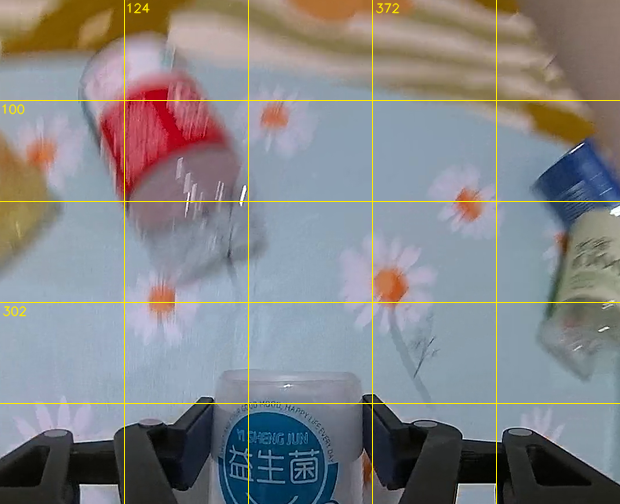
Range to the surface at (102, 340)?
~19.4 centimetres.
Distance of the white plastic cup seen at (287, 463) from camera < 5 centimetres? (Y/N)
N.
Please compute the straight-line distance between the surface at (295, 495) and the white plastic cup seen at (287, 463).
~1.0 centimetres.
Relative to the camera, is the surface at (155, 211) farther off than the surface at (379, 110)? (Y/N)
N.
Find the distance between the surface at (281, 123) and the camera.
~26.9 centimetres.
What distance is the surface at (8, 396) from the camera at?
~17.1 centimetres.
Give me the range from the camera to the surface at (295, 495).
~11.0 centimetres.
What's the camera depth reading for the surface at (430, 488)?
~7.0 centimetres.
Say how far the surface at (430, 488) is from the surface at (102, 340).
~17.7 centimetres.
